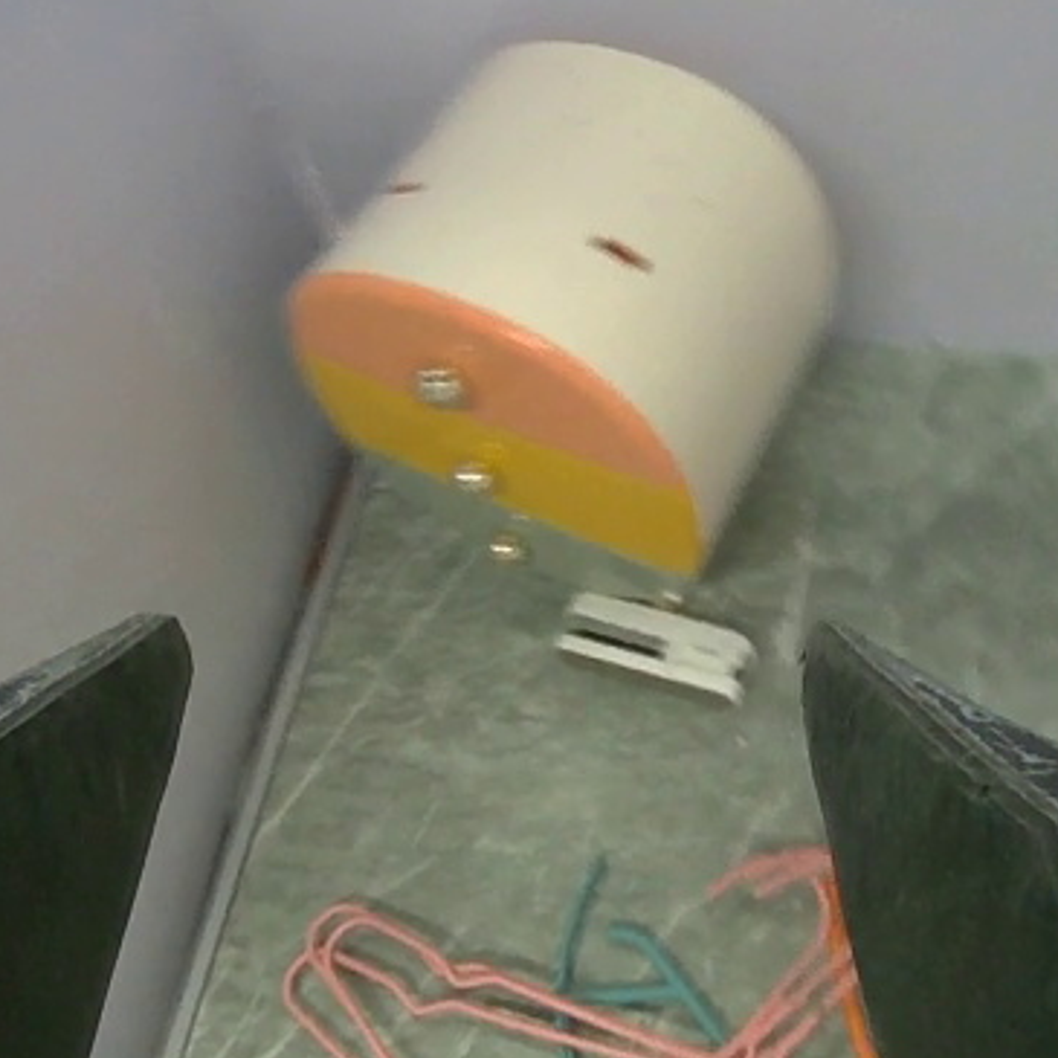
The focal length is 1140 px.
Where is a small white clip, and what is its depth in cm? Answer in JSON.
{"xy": [613, 633], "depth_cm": 63.3}
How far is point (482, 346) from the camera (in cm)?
47.7
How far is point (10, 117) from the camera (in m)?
0.47
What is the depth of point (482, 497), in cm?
60.5
